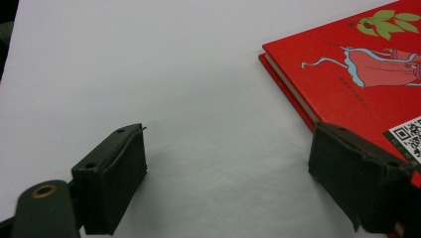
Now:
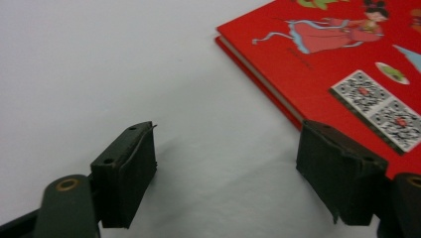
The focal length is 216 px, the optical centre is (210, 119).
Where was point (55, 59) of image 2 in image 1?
[191, 37]
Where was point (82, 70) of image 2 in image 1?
[220, 49]
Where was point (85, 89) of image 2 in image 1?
[226, 67]
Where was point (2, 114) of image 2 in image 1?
[150, 80]
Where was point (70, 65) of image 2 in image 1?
[206, 43]
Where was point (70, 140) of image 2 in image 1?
[219, 111]
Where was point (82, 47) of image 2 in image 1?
[216, 28]
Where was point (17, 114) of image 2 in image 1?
[163, 81]
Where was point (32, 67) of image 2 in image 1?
[170, 41]
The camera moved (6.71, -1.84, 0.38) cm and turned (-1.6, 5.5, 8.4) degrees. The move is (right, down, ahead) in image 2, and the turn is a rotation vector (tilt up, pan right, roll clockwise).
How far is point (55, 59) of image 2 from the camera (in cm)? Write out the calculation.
Same point in image 1: (191, 37)
Lens distortion: small
With the camera's turn undone = (191, 37) rotated by (1.6, -5.5, -8.4) degrees = (157, 34)
Shift in x = 157 − 55 = 102 px
Pixels from centre = 157 − 210 = -53 px
Depth = (focal length × move right − pixels from centre × move ahead) ÷ shift = (216 × 6.71 − (-53) × 0.38) ÷ 102 = (1449.36 − (-20.14)) ÷ 102 = 1469.5 ÷ 102 = 14.4 cm
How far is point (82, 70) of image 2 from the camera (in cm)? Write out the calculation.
Same point in image 1: (220, 49)
Lens distortion: small
With the camera's turn undone = (220, 49) rotated by (1.6, -5.5, -8.4) degrees = (188, 43)
Shift in x = 188 − 82 = 106 px
Pixels from centre = 188 − 210 = -22 px
Depth = (focal length × move right − pixels from centre × move ahead) ÷ shift = (216 × 6.71 − (-22) × 0.38) ÷ 106 = (1449.36 − (-8.36)) ÷ 106 = 1457.72 ÷ 106 = 13.8 cm
